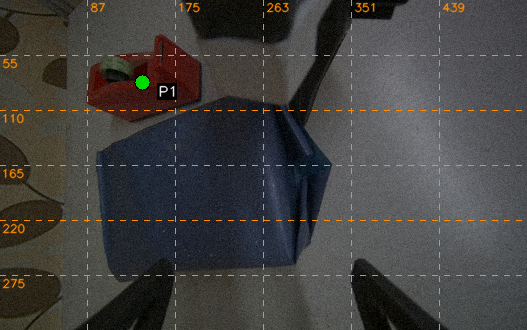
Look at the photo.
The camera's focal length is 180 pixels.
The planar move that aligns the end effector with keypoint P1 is 15.5 centimetres left and 6.9 centimetres up.
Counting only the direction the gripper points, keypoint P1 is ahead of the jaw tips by 19.5 centimetres.
